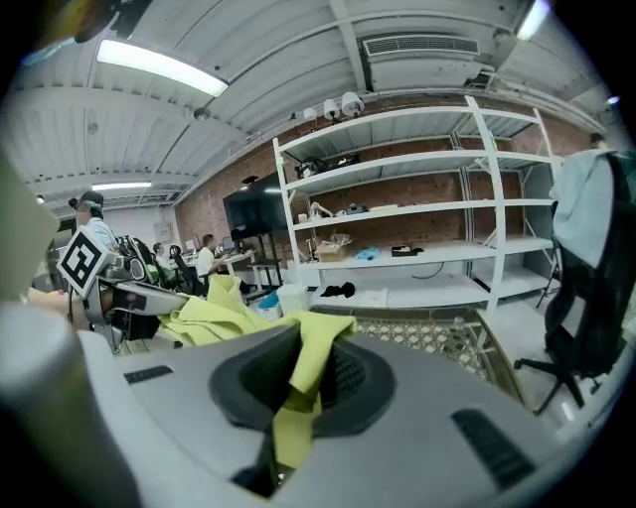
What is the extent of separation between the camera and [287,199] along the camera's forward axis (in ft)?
4.794

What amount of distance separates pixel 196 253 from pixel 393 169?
13.106 ft

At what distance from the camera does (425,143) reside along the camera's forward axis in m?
1.242

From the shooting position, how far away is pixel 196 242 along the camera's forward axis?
10.080 feet

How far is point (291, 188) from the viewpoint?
140.5 cm

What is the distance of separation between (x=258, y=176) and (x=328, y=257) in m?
1.850

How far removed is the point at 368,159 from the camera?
1579mm

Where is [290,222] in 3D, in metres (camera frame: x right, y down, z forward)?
(-0.186, -0.314, 1.495)

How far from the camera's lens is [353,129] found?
1.143m

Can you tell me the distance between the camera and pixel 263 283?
8.766 ft

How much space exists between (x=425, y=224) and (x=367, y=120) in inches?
50.98

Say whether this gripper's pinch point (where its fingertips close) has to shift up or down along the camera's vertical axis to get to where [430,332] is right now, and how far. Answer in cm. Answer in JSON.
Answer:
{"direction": "down", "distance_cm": 18.1}

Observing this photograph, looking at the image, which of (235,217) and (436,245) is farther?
(235,217)

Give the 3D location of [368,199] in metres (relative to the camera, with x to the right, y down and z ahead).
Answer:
(0.730, -0.664, 1.719)

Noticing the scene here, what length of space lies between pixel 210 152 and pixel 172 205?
2574mm

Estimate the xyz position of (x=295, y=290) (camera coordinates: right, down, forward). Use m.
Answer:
(-0.136, 0.374, 1.494)

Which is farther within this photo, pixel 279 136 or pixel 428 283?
pixel 279 136

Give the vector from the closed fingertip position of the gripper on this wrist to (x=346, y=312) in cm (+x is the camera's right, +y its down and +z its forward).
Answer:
(15.2, 17.6, 44.6)

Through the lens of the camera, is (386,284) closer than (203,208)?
Yes

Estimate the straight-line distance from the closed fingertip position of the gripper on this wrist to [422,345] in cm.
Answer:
42.3

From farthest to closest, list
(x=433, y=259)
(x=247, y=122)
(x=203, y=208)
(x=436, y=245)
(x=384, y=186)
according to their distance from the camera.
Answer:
(x=203, y=208) → (x=247, y=122) → (x=384, y=186) → (x=436, y=245) → (x=433, y=259)

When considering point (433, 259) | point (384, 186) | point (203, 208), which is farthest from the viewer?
point (203, 208)

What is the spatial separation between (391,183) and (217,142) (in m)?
2.943

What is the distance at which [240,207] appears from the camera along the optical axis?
6.516 feet

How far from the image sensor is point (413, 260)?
1.105 m

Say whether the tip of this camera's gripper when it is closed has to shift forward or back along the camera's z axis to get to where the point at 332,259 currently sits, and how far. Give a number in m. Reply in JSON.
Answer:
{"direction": "forward", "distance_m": 1.335}

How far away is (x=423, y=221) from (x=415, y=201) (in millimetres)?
252
